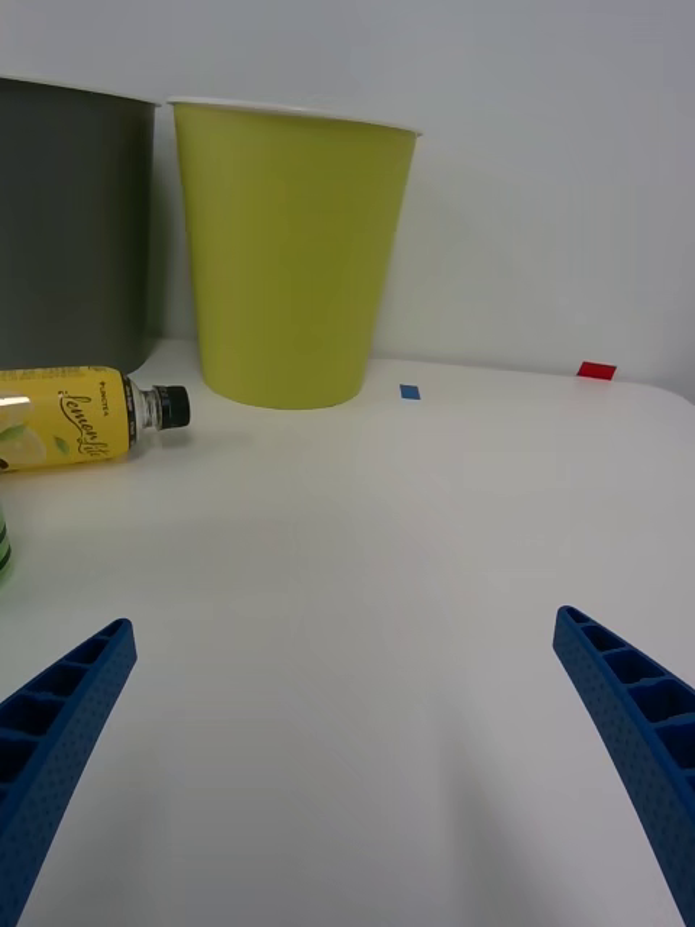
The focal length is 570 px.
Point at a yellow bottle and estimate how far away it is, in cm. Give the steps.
Position in the image: (73, 419)
Edges: (91, 367), (96, 463)
Size in pixels = √((96 − 91)² + (463 − 367)²) = 96 px
Real size ≈ 6.3 cm
Distance = focal length × real size ÷ size in pixels = 570 × 6.3 ÷ 96 = 37.4 cm
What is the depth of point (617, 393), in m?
0.645
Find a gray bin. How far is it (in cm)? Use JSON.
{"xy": [73, 217], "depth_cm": 42.9}
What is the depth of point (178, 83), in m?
0.522
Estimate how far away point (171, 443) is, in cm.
42.9
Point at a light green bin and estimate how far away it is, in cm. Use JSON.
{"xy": [288, 245], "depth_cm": 42.8}
